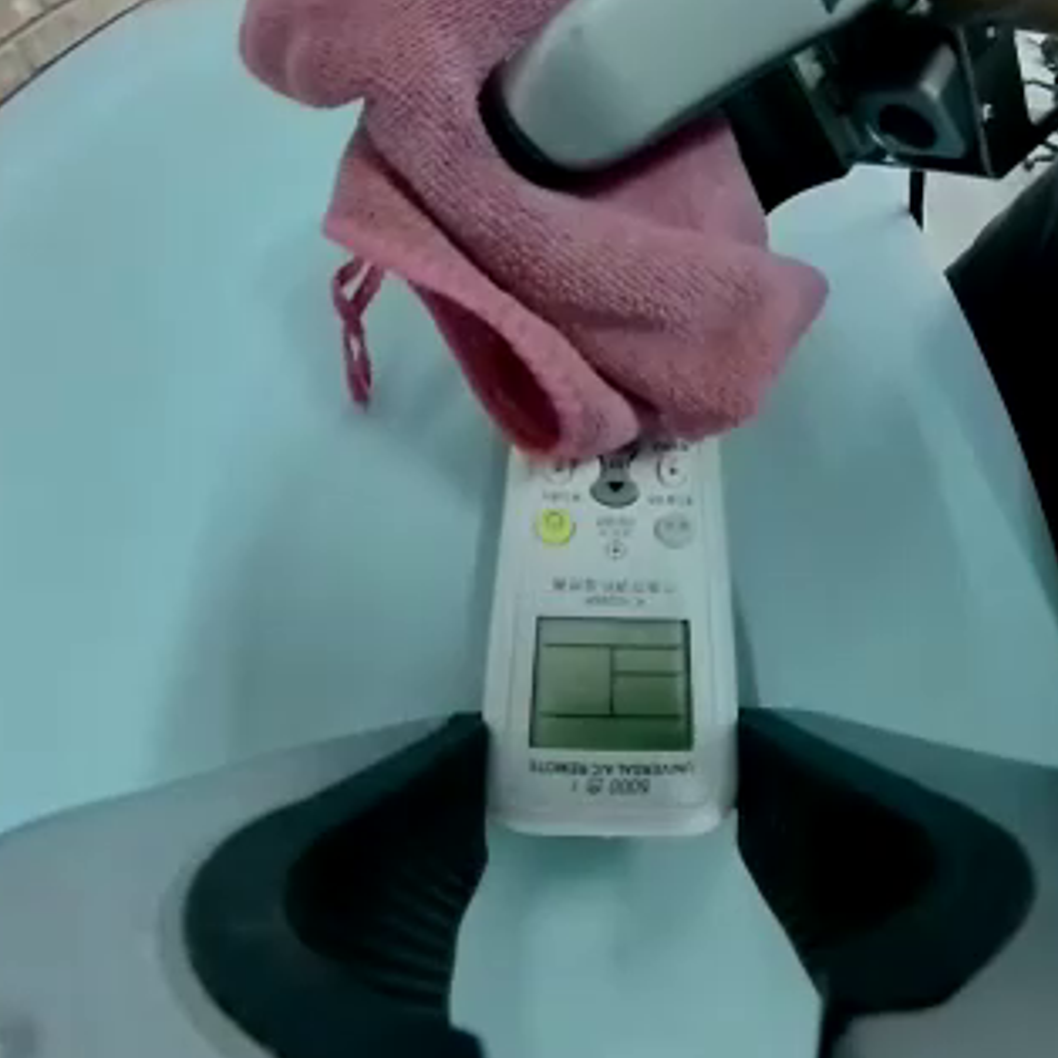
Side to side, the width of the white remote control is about 3.8 cm.
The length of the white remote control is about 5.9 cm.
